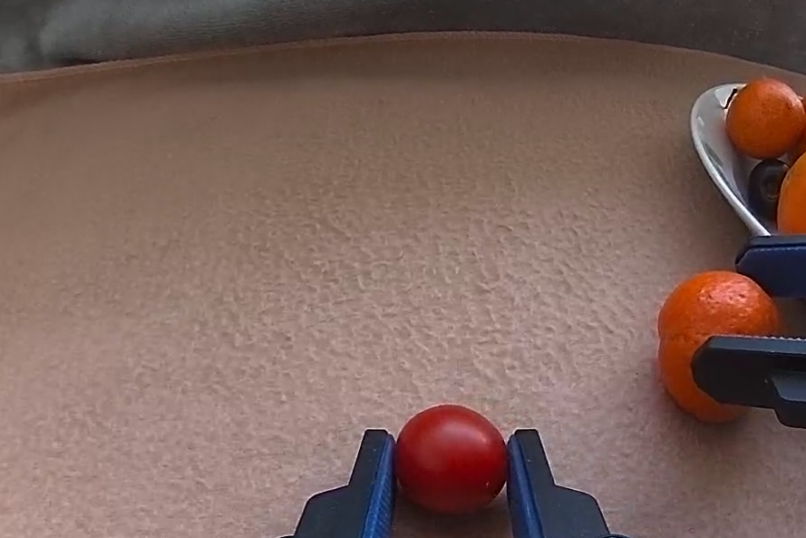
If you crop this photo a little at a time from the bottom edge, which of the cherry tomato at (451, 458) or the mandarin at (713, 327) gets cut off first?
the cherry tomato
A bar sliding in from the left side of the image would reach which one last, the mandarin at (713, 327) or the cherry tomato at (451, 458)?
the mandarin
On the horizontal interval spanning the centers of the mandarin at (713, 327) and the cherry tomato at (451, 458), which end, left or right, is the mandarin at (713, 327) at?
right
